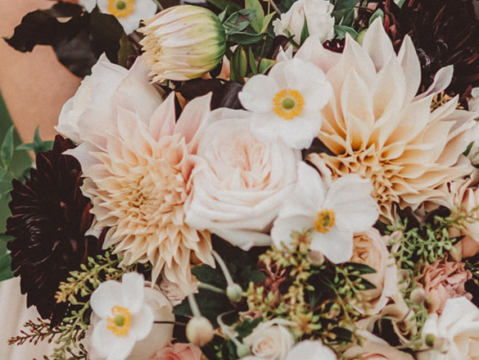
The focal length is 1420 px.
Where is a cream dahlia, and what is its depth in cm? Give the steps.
Location: (150, 192)
Endpoints: (133, 112), (170, 296)
Size in the image = sqrt((170 - 133)**2 + (296 - 112)**2) = 188 px
True size ~ 10.3 cm
Depth = focal length * true size / size in the image = 1420 * 10.3 / 188 = 77.8 cm
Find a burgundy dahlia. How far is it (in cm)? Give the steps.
Location: (49, 227)
Endpoints: (43, 316), (58, 134)
Size in the image = sqrt((58 - 43)**2 + (316 - 134)**2) = 183 px
True size ~ 10.2 cm
Depth = focal length * true size / size in the image = 1420 * 10.2 / 183 = 79.1 cm
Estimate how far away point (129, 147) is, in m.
0.784
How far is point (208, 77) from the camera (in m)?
0.829
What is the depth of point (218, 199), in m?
0.752
